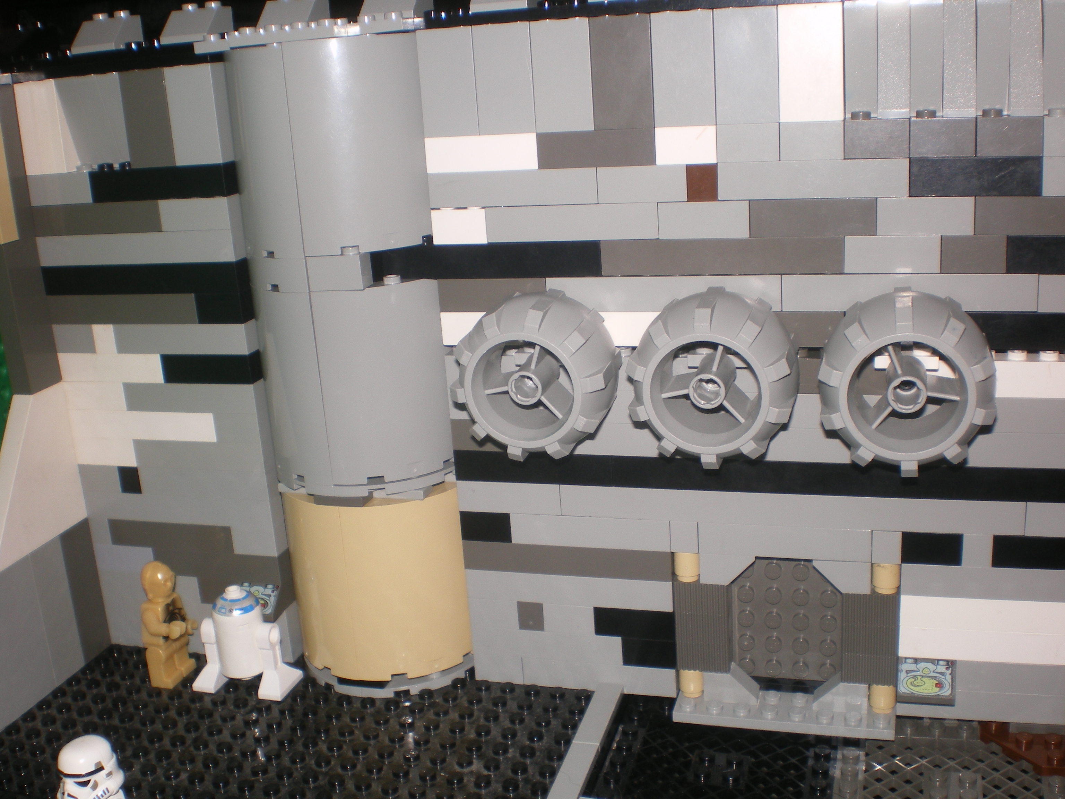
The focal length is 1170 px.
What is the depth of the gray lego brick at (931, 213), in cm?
29.3
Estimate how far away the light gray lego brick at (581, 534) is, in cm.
34.6
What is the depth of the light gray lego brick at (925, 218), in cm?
29.3
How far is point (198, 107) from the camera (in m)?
0.34
